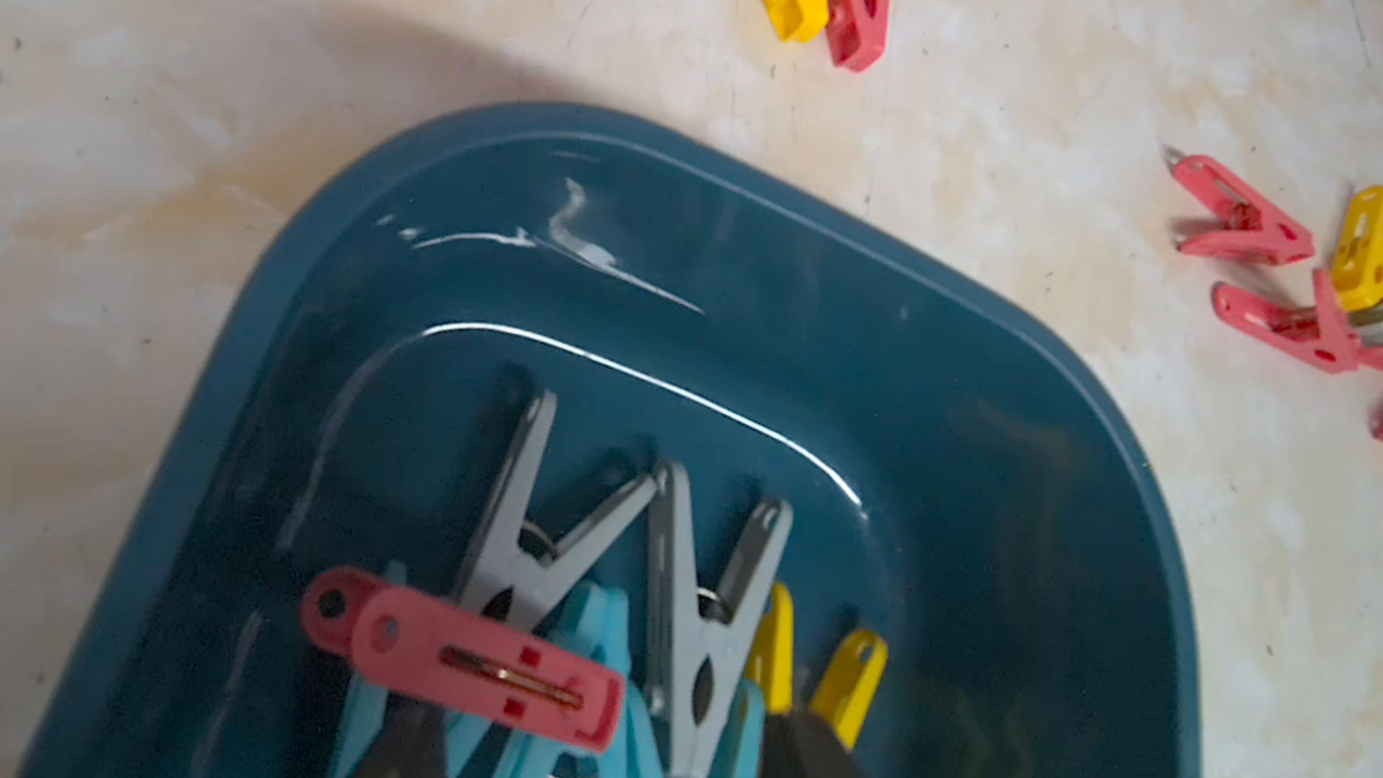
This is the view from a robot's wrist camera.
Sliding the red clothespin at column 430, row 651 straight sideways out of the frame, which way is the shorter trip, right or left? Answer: Left
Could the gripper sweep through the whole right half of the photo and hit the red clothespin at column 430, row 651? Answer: No
